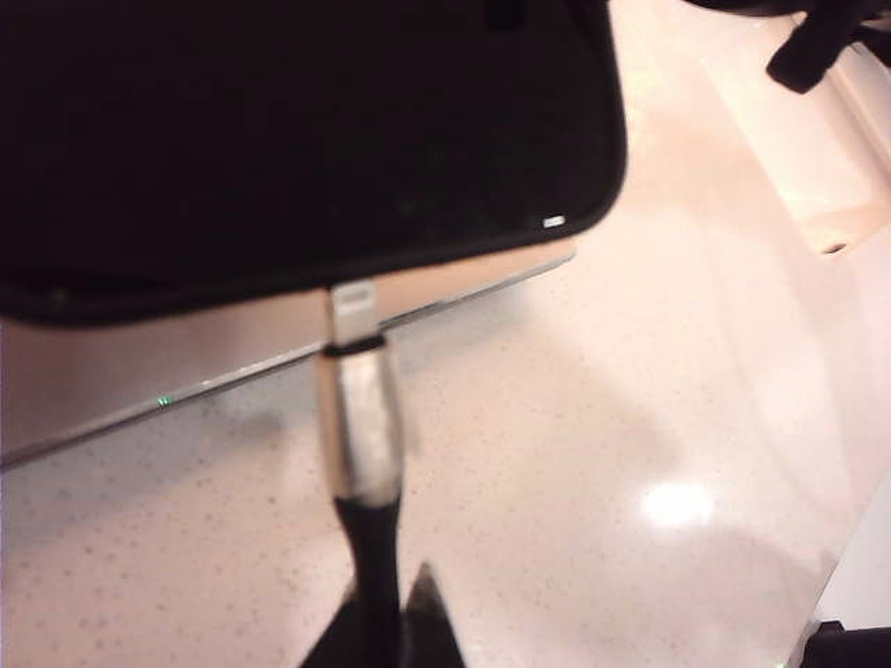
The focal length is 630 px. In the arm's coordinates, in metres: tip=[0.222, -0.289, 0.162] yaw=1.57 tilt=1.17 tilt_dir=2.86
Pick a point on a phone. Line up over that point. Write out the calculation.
Phone: pixel (294, 132)
Spot straight below the gripper: (227, 647)
Gap right in the image ≈ -0.039 m (as if seen from straight overhead; perspective puts the point's pixel right of the landing spot)
Gap up in the image ≈ 0.030 m
Image right, in the arm's axes = (cos(yaw), sin(yaw)) = (cos(1.57), sin(1.57)) = (0.001, 1.000)
Image up, in the arm's axes = (-sin(yaw), cos(yaw)) = (-1.000, 0.001)
Move = gap right × image right + gap up × image up = -0.039 × (0.001, 1.000) + 0.030 × (-1.000, 0.001) = (-0.030, -0.039) m
New position = tip + move = (0.222, -0.289) + (-0.030, -0.039) = (0.192, -0.328) m
Distance to move = √((-0.030)² + (-0.039)²) = 0.049 m
Lined up before moving (within 0.02 m)? 0.049 ≥ 0.02, so no
